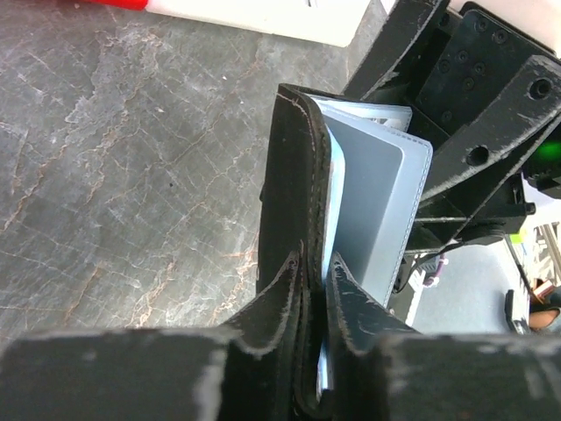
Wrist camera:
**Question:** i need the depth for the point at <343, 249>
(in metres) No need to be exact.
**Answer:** Roughly 0.13 m.

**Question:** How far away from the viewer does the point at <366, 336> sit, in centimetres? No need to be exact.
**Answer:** Roughly 7 cm.

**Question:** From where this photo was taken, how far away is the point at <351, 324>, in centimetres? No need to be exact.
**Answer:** Roughly 8 cm.

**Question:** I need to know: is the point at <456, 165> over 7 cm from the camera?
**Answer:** Yes.

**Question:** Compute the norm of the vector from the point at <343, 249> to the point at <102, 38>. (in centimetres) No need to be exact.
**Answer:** Roughly 22 cm.

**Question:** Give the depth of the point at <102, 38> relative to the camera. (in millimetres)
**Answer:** Roughly 255 mm.

